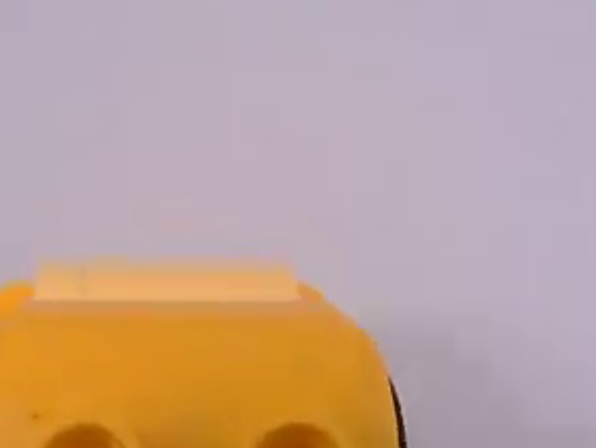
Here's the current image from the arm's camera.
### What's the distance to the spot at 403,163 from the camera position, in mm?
around 158 millimeters

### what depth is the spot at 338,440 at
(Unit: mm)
around 73 millimeters

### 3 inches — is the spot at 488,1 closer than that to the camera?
no

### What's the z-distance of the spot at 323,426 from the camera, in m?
around 0.073 meters

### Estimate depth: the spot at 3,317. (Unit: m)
around 0.081 meters

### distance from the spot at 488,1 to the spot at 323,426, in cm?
around 12.9 centimeters

